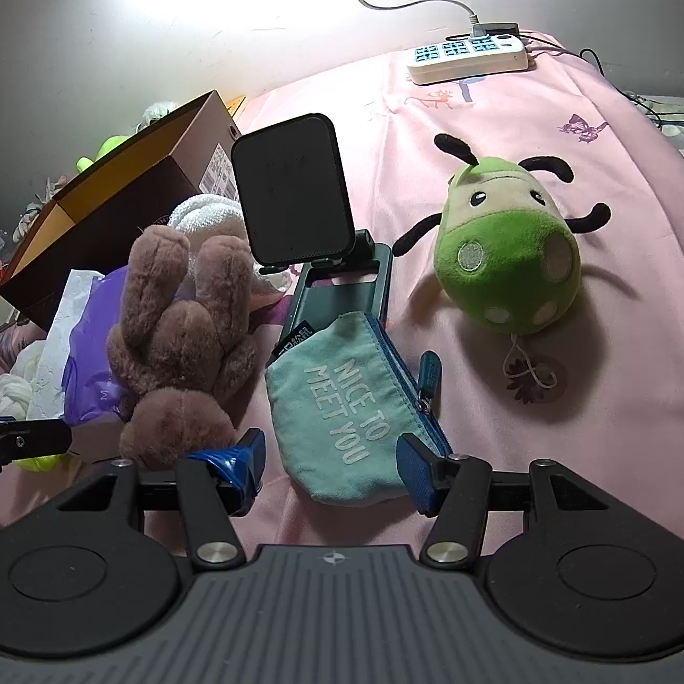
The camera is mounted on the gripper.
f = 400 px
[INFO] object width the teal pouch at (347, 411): 8.3 centimetres.
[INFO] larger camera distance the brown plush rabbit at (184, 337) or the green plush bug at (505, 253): The brown plush rabbit.
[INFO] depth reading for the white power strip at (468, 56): 39.4 centimetres.
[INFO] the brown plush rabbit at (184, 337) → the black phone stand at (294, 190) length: 10.6 centimetres.
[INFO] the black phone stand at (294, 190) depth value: 21.4 centimetres.
